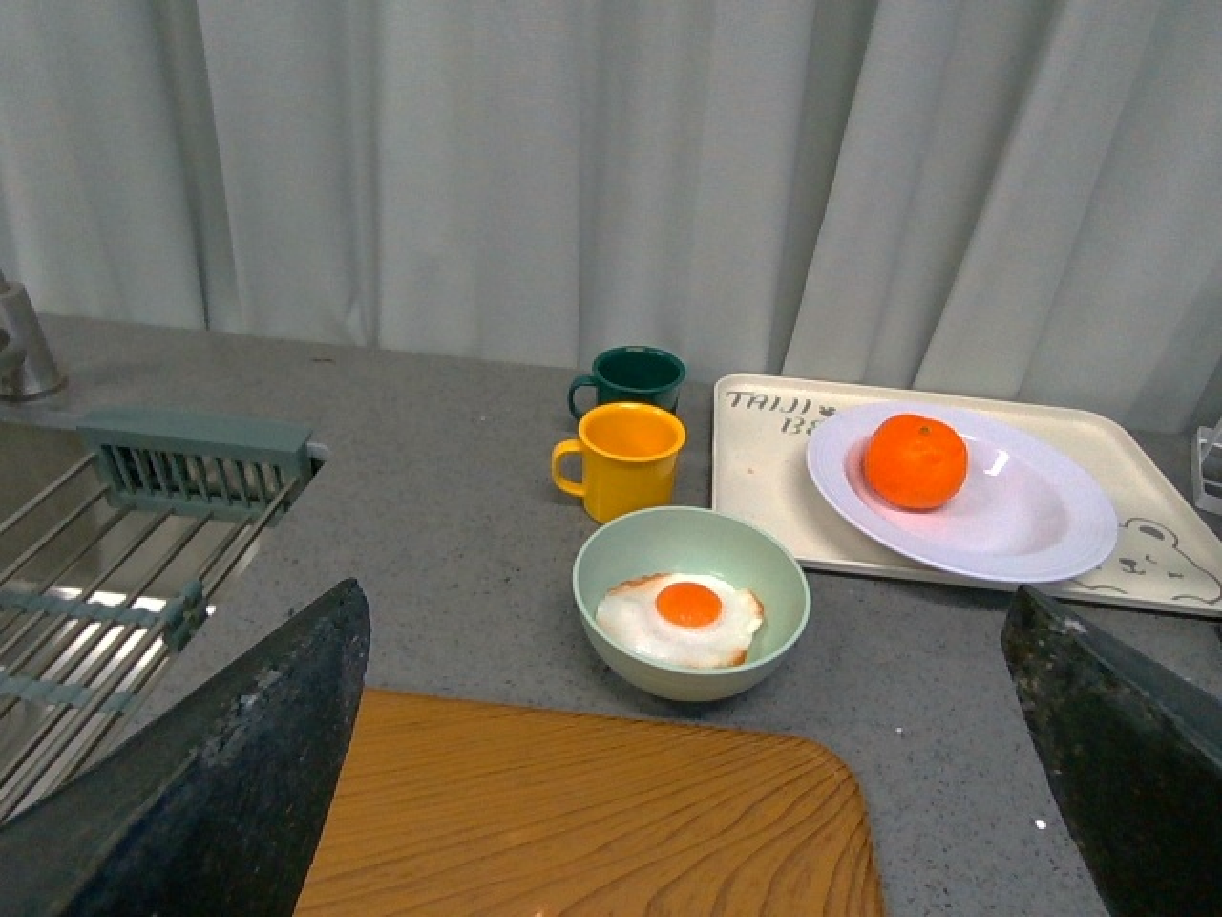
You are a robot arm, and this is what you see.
Width across the orange located at (913, 463), please. -> about 7.2cm
